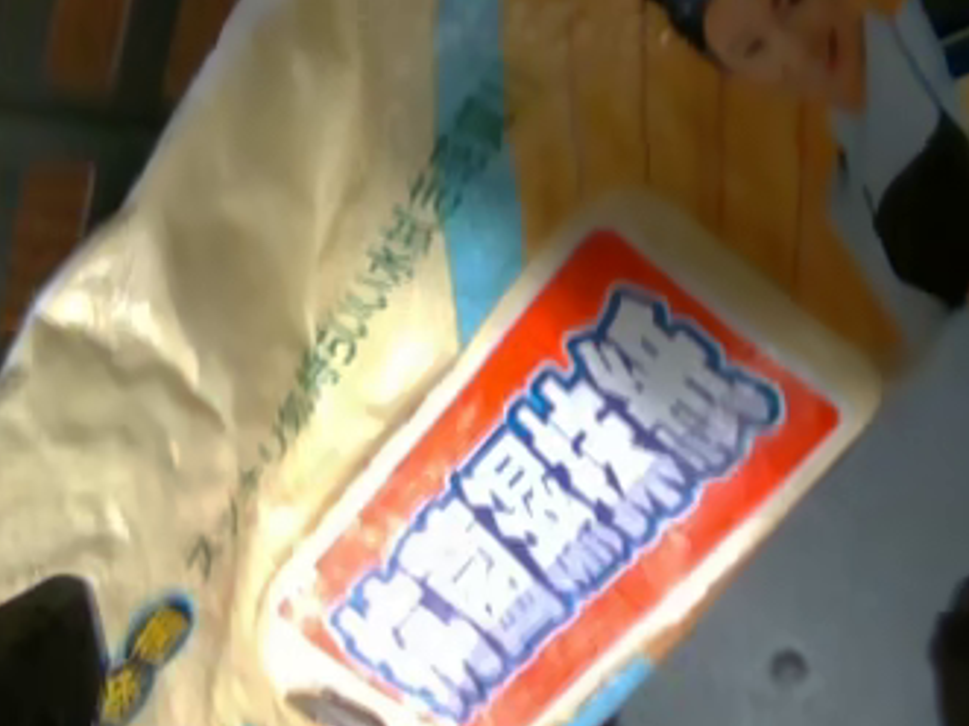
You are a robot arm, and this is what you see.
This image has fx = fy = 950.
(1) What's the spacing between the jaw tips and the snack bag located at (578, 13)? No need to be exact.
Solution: 7 centimeters
